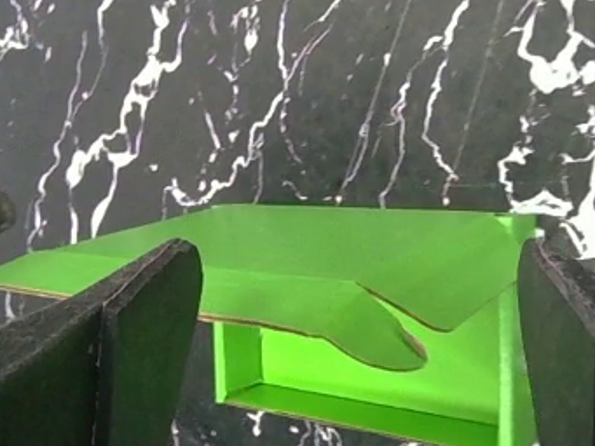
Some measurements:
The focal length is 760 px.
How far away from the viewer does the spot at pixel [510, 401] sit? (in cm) It's roughly 24.0 centimetres from the lens.
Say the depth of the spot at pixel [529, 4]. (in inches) Roughly 9.7 inches from the viewpoint.
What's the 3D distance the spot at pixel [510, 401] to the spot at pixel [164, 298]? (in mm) Just about 149 millimetres.
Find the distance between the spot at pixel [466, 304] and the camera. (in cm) I'd say 19.6 centimetres.
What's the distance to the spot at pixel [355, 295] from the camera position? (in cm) Close to 18.4 centimetres.
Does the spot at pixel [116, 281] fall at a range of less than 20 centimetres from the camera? Yes.
